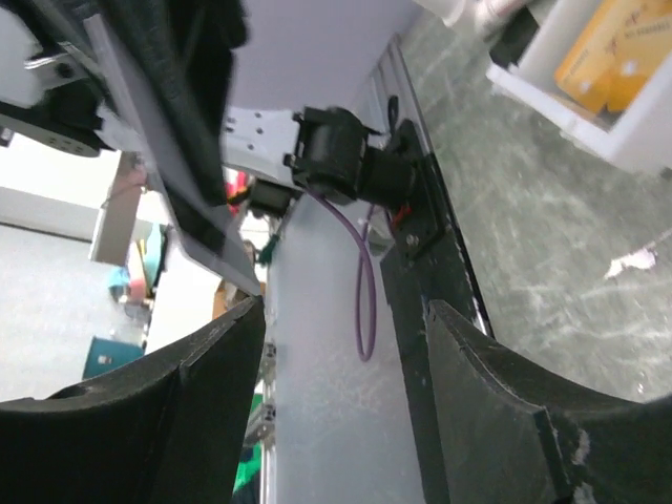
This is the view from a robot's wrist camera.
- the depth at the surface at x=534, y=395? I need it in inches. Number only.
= 2.7
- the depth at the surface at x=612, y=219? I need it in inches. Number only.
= 11.4
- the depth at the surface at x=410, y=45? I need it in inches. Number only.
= 25.5
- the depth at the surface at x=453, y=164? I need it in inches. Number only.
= 18.8
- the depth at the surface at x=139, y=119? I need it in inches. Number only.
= 4.8
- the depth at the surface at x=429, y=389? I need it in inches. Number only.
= 16.4
